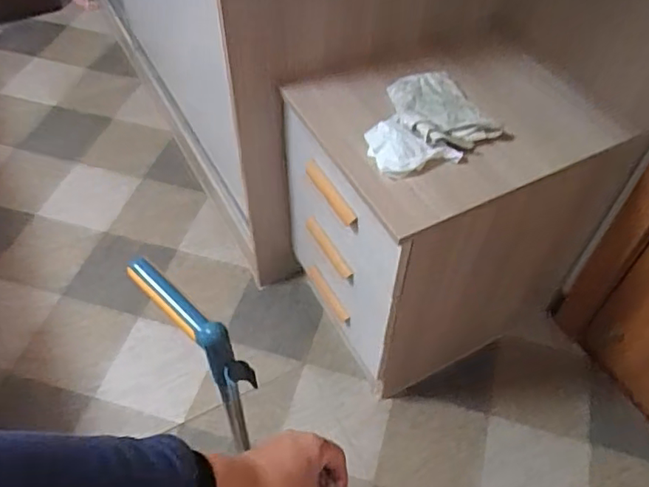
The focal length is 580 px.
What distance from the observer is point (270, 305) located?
58.84 inches

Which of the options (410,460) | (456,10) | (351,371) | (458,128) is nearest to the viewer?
(458,128)

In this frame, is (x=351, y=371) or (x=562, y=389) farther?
(x=351, y=371)

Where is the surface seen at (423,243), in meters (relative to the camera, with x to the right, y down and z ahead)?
(0.146, -0.001, 0.848)

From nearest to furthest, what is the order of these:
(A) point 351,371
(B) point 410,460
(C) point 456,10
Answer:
1. (C) point 456,10
2. (B) point 410,460
3. (A) point 351,371

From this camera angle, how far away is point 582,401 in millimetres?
1259

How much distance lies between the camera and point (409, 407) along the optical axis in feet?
4.225

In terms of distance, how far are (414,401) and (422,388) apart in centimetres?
3.6

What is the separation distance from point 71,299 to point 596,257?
123.8 cm

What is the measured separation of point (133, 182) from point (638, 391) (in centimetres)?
138.2

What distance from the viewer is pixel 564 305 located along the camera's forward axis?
4.254ft

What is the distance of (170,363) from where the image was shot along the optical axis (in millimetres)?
1376

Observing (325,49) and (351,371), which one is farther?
(351,371)

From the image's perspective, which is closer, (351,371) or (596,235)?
(596,235)

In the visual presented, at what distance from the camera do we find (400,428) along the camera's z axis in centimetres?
125.9

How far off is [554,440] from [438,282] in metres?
0.530

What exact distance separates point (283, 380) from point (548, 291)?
2.059 ft

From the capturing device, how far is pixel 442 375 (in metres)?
1.324

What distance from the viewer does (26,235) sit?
160.4 cm

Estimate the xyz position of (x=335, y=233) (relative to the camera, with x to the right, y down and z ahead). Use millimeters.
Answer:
(22, -20, 1129)

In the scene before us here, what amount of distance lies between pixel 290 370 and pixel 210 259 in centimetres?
41.7

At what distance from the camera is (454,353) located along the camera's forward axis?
1.315 m

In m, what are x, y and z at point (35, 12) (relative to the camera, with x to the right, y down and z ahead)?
(-1.073, -0.859, 2.137)
